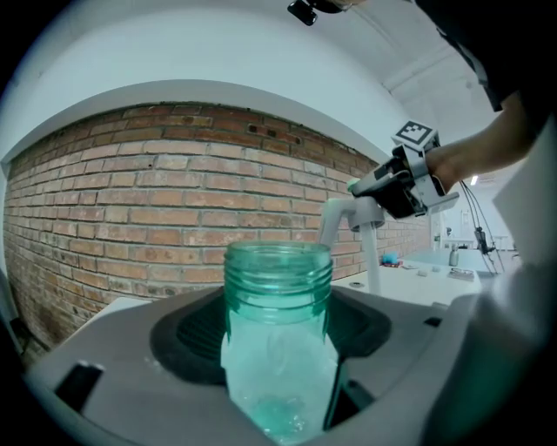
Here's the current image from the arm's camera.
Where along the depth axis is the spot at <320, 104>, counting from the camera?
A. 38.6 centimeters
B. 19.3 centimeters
A.

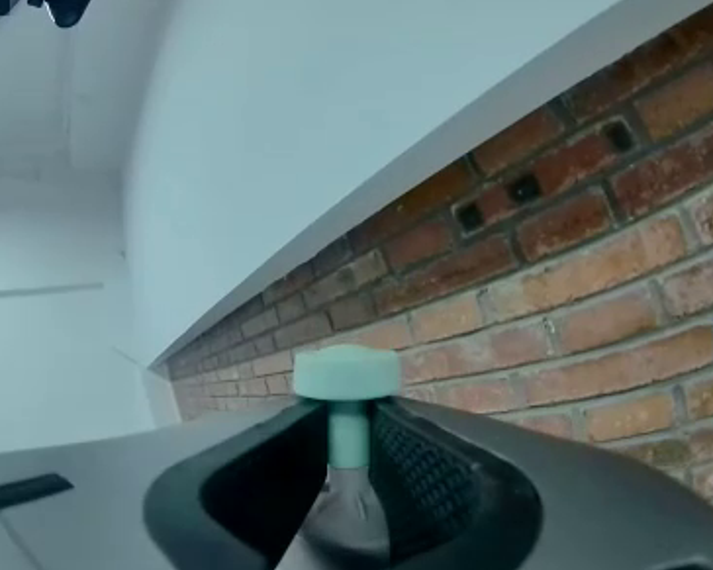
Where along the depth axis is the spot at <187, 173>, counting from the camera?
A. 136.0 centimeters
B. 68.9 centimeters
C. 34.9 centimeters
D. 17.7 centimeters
B.

